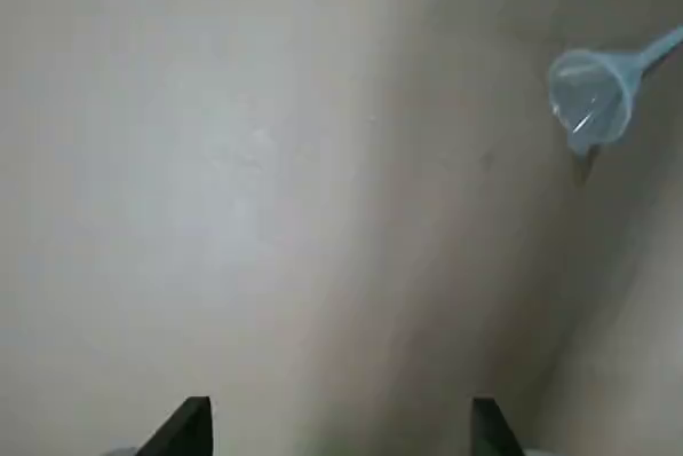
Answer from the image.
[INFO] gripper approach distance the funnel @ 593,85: 308 mm.
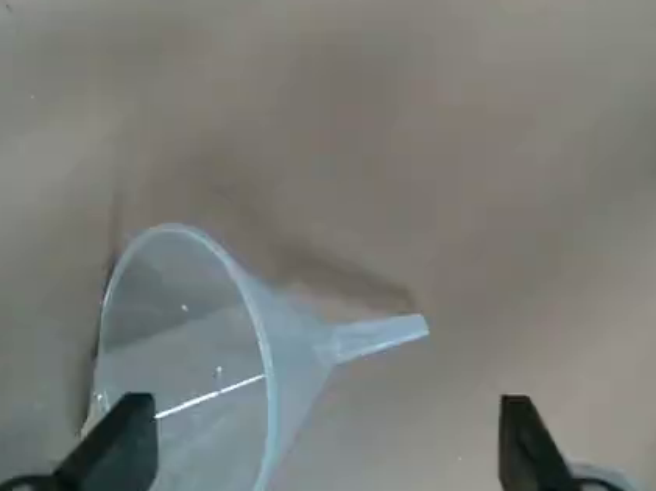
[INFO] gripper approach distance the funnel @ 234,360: 70 mm.
